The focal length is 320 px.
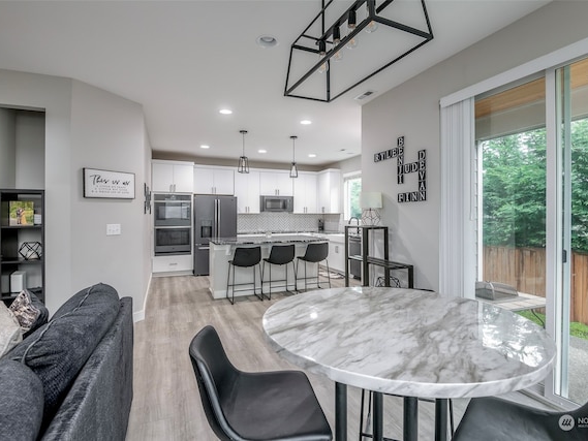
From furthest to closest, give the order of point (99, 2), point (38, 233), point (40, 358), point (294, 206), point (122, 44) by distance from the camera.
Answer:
point (294, 206), point (38, 233), point (122, 44), point (99, 2), point (40, 358)

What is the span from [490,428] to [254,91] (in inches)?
138

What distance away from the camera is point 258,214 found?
7.95 metres

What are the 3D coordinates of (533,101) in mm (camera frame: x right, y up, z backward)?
(1760, 872, -2280)

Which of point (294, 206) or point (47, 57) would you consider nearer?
point (47, 57)

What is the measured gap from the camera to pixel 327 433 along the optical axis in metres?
1.09

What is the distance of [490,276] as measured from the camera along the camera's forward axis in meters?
2.63

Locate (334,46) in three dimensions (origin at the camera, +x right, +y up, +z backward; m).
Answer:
(0.19, 0.80, -1.47)

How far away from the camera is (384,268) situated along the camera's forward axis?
3.35 meters

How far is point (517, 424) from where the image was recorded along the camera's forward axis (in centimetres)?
114

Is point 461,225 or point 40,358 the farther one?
point 461,225

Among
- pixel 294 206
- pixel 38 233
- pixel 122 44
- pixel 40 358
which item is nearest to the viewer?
pixel 40 358

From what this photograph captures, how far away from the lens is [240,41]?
2.58m

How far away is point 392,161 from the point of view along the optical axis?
351 centimetres

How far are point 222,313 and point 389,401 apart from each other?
8.38 feet

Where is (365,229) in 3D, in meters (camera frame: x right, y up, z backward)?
(0.80, -0.10, -3.55)

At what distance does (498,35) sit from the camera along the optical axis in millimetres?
2375

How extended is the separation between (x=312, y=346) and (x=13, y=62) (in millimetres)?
3747

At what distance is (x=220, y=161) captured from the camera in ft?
25.0

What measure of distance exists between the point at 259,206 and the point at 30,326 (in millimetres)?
6123

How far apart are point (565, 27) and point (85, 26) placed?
10.8ft

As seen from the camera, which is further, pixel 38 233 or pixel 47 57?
pixel 38 233

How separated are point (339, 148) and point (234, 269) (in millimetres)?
3202
